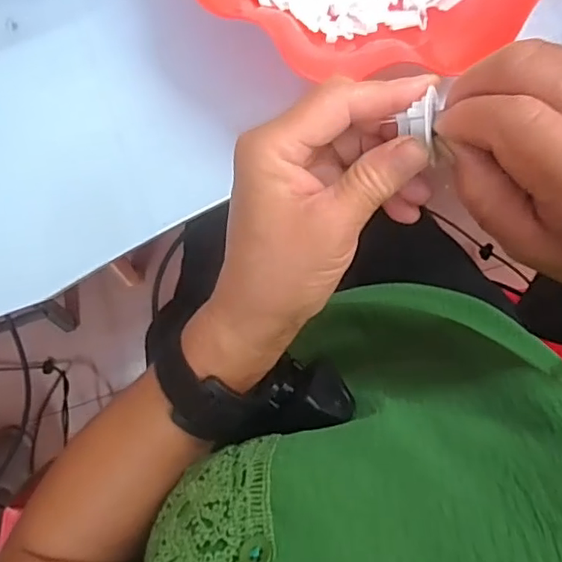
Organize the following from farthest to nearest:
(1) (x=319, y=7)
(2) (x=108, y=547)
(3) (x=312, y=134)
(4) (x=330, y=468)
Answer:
1. (1) (x=319, y=7)
2. (2) (x=108, y=547)
3. (4) (x=330, y=468)
4. (3) (x=312, y=134)

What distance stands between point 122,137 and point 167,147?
3.0 centimetres

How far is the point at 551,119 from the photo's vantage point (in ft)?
0.596

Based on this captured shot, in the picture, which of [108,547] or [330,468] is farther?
[108,547]

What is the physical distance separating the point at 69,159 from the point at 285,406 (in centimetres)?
20.9

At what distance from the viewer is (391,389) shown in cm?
31.3

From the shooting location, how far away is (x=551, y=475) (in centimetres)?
23.9

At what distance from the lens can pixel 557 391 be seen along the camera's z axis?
10.81 inches

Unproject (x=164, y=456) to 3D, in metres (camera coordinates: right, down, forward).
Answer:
(-0.061, 0.086, 0.280)

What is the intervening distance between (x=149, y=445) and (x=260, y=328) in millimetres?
92

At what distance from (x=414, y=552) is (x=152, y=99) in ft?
0.943

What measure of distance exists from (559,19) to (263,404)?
0.298 meters

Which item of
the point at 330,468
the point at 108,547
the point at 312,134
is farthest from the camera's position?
the point at 108,547

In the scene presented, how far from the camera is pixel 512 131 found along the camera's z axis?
0.603ft

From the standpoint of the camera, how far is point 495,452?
257 mm

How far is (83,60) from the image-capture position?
34.2 centimetres

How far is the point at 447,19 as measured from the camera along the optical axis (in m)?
0.324

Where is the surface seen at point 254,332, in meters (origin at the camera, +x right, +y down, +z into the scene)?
(-0.013, 0.021, 0.244)

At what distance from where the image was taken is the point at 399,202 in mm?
251

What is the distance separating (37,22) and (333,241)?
0.872ft

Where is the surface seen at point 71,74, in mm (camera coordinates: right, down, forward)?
(-140, -137, 342)

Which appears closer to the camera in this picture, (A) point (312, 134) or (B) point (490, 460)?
(A) point (312, 134)

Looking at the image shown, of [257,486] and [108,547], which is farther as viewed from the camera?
[108,547]
